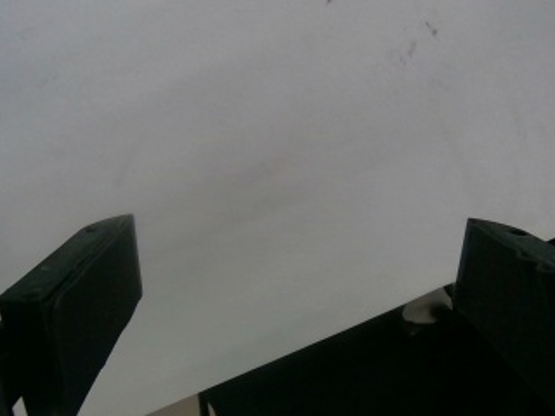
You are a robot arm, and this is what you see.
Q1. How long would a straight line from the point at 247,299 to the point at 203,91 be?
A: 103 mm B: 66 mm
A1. A

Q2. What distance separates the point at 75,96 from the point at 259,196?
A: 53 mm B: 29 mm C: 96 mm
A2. C

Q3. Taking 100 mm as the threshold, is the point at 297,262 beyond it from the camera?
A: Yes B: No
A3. A

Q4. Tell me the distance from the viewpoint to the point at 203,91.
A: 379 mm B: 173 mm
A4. B

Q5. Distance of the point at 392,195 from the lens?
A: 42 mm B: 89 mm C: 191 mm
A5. C

